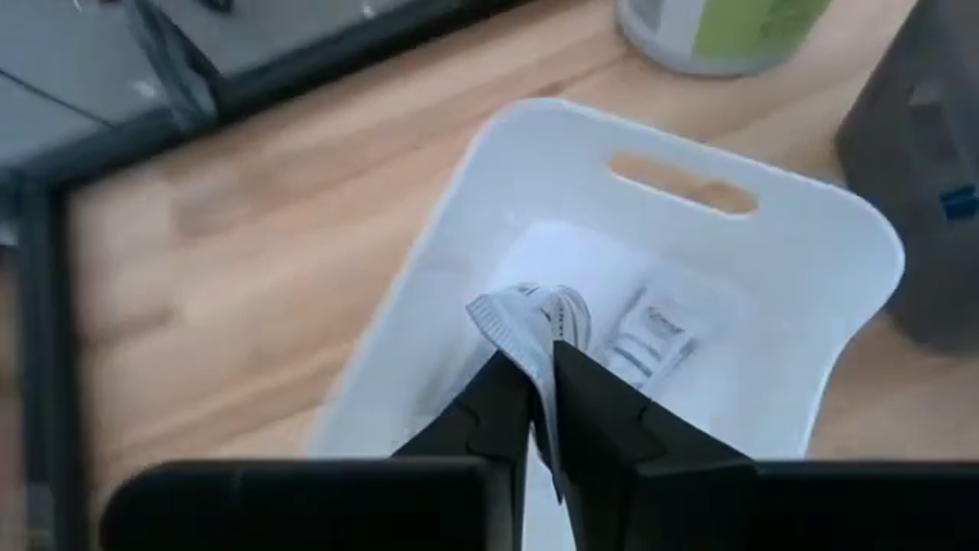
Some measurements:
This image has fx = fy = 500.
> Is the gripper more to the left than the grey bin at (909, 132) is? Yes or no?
Yes
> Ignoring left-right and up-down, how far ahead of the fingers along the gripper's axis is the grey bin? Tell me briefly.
9.6 centimeters in the pointing direction.
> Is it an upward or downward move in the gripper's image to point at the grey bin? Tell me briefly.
Move the hand up.
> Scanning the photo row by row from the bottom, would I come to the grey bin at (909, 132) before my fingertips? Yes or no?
No.
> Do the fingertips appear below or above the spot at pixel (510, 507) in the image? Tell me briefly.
In the image, the fingertips are above the spot at pixel (510, 507).
